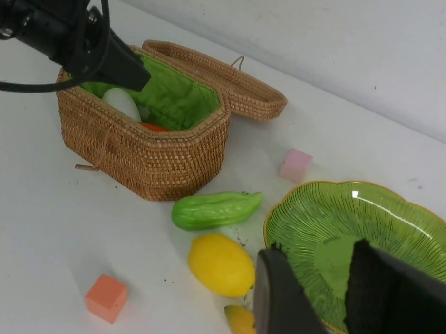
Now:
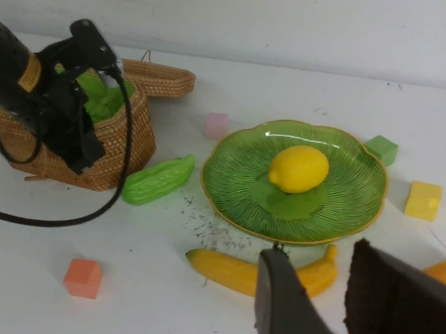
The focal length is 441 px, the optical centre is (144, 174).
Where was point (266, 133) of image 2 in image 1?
[352, 193]
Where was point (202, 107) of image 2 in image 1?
[283, 137]
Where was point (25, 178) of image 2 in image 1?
[76, 165]
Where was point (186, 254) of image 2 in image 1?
[225, 308]
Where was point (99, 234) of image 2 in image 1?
[136, 250]
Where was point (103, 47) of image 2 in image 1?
moved
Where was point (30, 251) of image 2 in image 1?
[61, 246]
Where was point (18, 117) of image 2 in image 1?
moved
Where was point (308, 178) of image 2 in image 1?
hidden
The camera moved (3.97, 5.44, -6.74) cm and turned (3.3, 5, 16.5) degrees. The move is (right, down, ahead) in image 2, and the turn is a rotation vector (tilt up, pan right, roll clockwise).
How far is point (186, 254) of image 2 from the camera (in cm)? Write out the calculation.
Match in image 1: (225, 308)
Lens distortion: small
Corrected for the turn = (225, 308) rotated by (-3.3, -5, -16.5) degrees = (226, 310)
Disparity in y = 310 - 254 = 56 px
Pixels from centre = 310 - 174 = 136 px
Depth = (focal length * move down - pixels from centre * move ahead) / disparity = (441 * 5.44 - 136 * (-6.74)) / 56 = (2399.04 - (-916.64)) / 56 = 3315.68 / 56 = 59.2 cm
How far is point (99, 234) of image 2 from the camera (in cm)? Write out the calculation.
Match in image 1: (136, 250)
Lens distortion: small
Corrected for the turn = (136, 250) rotated by (-3.3, -5, -16.5) degrees = (124, 281)
Disparity in y = 281 - 234 = 47 px
Pixels from centre = 281 - 174 = 107 px
Depth = (focal length * move down - pixels from centre * move ahead) / disparity = (441 * 5.44 - 107 * (-6.74)) / 47 = (2399.04 - (-721.18)) / 47 = 3120.22 / 47 = 66.4 cm
